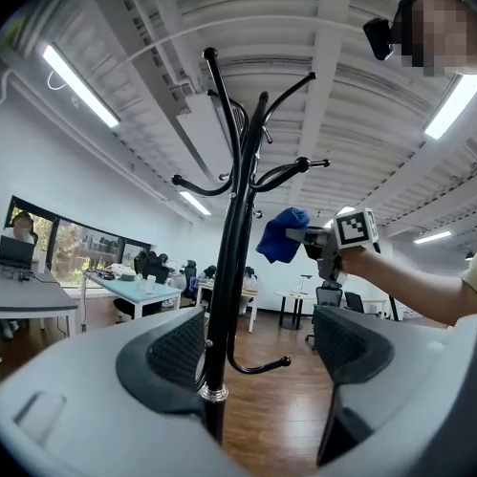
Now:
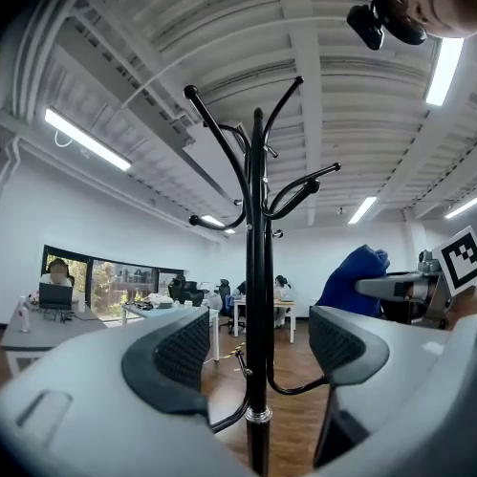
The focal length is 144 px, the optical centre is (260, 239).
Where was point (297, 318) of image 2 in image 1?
[259, 309]
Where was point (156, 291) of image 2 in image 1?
[119, 261]
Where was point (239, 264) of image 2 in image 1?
[210, 247]
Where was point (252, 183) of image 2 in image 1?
[244, 155]
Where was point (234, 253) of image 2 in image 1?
[207, 235]
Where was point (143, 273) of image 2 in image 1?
[109, 242]
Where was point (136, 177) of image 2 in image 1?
[120, 137]
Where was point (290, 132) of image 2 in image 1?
[287, 126]
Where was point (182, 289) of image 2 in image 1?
[147, 263]
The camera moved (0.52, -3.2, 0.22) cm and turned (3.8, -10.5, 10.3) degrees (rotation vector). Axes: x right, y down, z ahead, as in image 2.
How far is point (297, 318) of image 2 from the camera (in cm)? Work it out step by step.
Match in image 1: (259, 309)
Lens distortion: too large to triangulate
Depth ≈ 340.2 cm
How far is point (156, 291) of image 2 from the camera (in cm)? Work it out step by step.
Match in image 1: (119, 261)
Lens distortion: too large to triangulate
Depth ≈ 310.8 cm
